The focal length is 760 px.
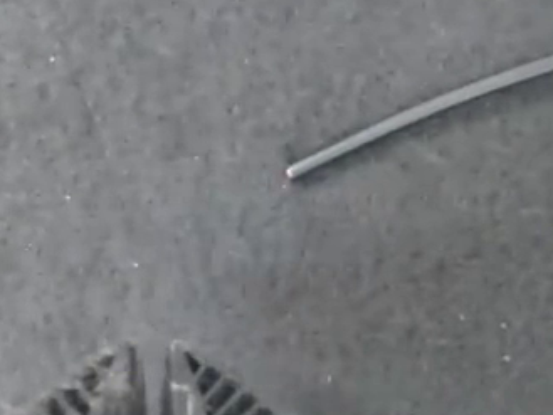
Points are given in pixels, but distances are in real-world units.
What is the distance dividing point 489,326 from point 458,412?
1.6 cm

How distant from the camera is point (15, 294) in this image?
0.485 feet

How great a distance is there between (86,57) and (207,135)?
1.14 inches

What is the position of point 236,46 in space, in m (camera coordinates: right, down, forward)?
(-0.008, -0.031, 0.148)

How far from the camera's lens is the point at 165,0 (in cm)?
15.0

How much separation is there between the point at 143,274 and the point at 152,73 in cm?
3.9

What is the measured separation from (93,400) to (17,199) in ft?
0.190

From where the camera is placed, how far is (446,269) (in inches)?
5.52

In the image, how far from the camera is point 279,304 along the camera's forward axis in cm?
14.3

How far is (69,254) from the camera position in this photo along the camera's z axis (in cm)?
14.8

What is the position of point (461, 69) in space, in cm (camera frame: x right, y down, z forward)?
(3.3, -2.5, 14.3)

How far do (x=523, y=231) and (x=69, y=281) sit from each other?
8.5cm

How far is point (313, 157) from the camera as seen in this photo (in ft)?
0.469

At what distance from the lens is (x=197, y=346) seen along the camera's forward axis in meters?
0.144

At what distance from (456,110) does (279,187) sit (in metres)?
0.034

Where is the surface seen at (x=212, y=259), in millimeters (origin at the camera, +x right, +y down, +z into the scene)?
(-12, 10, 145)

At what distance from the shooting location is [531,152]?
141 millimetres

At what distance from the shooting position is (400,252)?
14.1 cm
